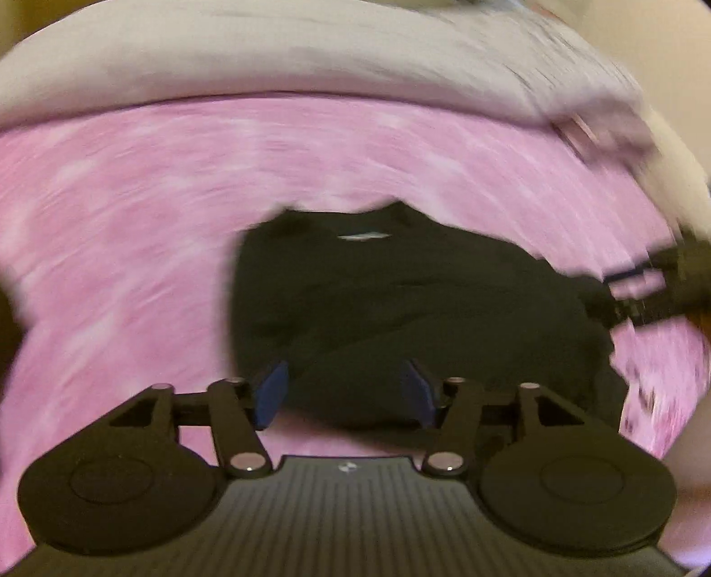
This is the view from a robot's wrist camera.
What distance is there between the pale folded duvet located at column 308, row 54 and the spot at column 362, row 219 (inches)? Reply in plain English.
Estimated: 14.3 inches.

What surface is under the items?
It looks like a bed with a mottled pink and white sheet.

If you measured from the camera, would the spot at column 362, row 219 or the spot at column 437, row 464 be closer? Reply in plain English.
I'd say the spot at column 437, row 464.

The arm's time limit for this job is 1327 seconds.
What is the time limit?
1327 seconds

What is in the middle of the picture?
It is a dark garment, which looks like a shirt, spread out flat.

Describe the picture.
A black gripper is in front of a dark garment spread on a pink patterned bed, with pale bedding along the top and a hand or dark gripper-like object at the right edge.

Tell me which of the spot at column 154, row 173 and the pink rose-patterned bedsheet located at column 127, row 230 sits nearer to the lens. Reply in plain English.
The pink rose-patterned bedsheet located at column 127, row 230 is the nearer one.

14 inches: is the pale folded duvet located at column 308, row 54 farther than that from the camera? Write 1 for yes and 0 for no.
1

